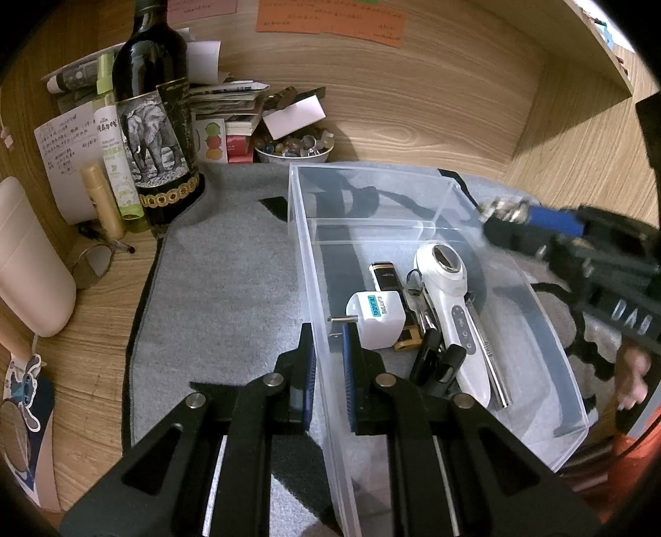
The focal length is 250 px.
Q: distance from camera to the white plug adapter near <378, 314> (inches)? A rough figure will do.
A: 6 in
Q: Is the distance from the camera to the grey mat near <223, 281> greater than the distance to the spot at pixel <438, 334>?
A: yes
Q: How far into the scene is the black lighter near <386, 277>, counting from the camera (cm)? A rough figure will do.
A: 21 cm
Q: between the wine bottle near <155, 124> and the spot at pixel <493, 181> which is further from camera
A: the spot at pixel <493, 181>
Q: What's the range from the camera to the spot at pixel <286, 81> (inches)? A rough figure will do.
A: 11 in
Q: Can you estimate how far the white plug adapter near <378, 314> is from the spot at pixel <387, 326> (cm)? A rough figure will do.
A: 1 cm
